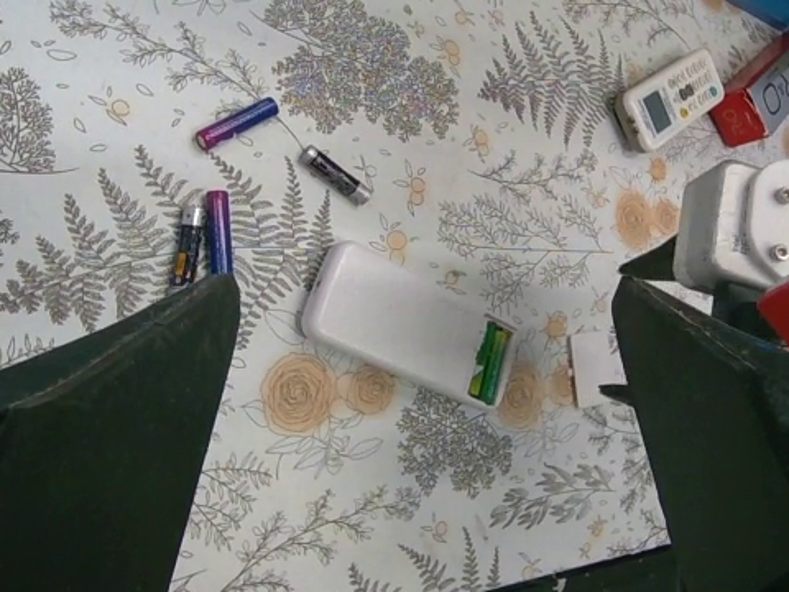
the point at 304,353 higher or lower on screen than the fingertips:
Lower
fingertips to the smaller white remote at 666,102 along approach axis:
31 cm
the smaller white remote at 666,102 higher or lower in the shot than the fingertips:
Higher
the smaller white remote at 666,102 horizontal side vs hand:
Right
